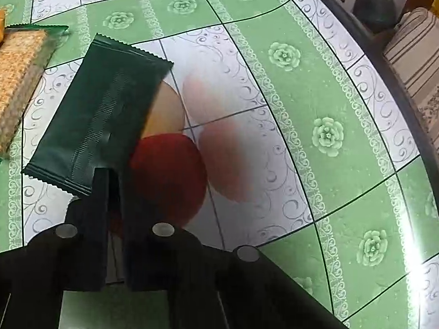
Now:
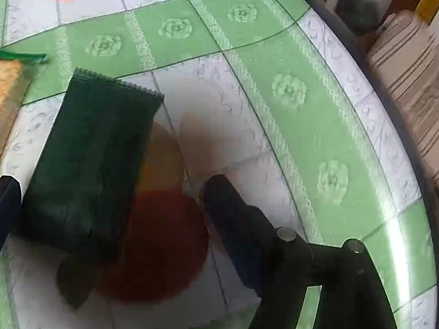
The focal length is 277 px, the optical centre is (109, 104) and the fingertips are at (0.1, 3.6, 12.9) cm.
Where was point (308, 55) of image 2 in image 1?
[302, 26]
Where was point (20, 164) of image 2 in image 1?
[41, 116]
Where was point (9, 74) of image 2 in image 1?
[35, 40]
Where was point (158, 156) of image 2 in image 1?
[162, 107]
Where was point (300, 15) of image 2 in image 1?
out of view
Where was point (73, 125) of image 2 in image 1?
[88, 78]
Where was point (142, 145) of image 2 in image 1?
[149, 99]
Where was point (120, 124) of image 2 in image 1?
[129, 77]
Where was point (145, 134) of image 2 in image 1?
[151, 90]
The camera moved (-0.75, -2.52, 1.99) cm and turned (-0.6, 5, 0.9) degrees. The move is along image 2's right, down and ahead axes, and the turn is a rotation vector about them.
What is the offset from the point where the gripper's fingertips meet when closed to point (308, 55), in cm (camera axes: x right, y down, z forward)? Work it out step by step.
In image 1: (302, 26)
Lens distortion: large, but it has little effect on this depth
With the camera's turn undone = (302, 26) rotated by (0.6, -5, -0.9) degrees = (267, 24)
Disparity in x = 267 - 308 = -41 px
Pixels from centre = 267 - 109 = 158 px
Depth = (focal length * move right - pixels from centre * move ahead) / disparity = (277 * (-0.75) - 158 * 1.99) / (-41) = (-207.75 - 314.42) / (-41) = -522.17 / (-41) = 12.7 cm
Right of the camera ~ 11.4 cm
Down from the camera ~ -2.8 cm
Offset = (right, down, depth) - fingertips = (11.4, -2.8, 12.7) - (0.1, 3.6, 12.9) = (11.3, -6.4, -0.2) cm
Between the fingers? no
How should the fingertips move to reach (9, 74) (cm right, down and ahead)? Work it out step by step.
In image 1: (35, 40)
Lens distortion: small
With the camera's turn undone = (35, 40) rotated by (0.6, -5, -0.9) degrees = (7, 36)
Disparity in y = 36 - 74 = -38 px
Pixels from centre = 36 - 104 = -68 px
Depth = (focal length * move down - pixels from centre * move ahead) / disparity = (277 * (-2.52) - (-68) * 1.99) / (-38) = (-698.04 - (-135.32)) / (-38) = -562.72 / (-38) = 14.8 cm
Right of the camera ~ -5.7 cm
Down from the camera ~ -1.7 cm
Offset = (right, down, depth) - fingertips = (-5.7, -1.7, 14.8) - (0.1, 3.6, 12.9) = (-5.8, -5.3, 1.9) cm
Between the fingers? no
